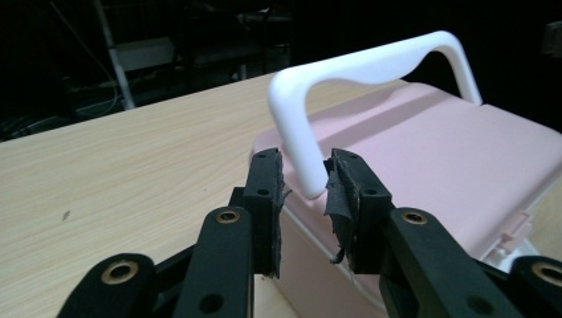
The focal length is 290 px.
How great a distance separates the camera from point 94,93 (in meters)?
1.850

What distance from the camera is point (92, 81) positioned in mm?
1827

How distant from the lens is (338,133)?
0.213 m

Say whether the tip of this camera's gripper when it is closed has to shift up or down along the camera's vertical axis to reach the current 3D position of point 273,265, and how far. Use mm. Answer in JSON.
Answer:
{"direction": "down", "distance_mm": 22}

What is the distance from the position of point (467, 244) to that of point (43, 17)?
2068 mm

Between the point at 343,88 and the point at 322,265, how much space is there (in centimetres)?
52.0

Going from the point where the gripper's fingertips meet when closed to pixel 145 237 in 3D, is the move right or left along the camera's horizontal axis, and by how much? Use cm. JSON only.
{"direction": "left", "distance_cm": 16.1}

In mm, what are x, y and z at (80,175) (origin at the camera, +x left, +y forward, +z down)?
(276, 393, 22)

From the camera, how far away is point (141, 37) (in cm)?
179.6

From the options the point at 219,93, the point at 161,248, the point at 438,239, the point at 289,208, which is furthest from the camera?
the point at 219,93

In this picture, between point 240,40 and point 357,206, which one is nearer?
point 357,206

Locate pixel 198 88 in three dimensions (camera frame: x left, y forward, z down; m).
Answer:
(0.564, 1.955, -0.484)

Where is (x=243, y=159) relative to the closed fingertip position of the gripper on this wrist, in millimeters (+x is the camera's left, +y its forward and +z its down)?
(66, 317, -7)

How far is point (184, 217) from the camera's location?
34.2cm

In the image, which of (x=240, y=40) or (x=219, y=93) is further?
(x=240, y=40)

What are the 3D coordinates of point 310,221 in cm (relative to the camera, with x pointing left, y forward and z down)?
(-1.8, 17.3, 3.8)

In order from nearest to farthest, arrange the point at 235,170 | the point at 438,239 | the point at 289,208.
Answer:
the point at 438,239 → the point at 289,208 → the point at 235,170

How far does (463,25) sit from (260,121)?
93.7 cm

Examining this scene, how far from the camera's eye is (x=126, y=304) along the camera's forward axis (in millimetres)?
48

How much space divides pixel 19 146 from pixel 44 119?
1.499 meters

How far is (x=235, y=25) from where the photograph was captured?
1.537m

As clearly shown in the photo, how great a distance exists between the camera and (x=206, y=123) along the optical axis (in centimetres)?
50.5

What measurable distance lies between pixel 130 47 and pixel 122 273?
70.02 inches

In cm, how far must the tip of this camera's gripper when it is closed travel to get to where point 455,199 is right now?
10.1

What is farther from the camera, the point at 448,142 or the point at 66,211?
the point at 66,211

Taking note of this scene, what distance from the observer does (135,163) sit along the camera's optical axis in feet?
1.363

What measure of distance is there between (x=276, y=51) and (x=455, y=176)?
2560 mm
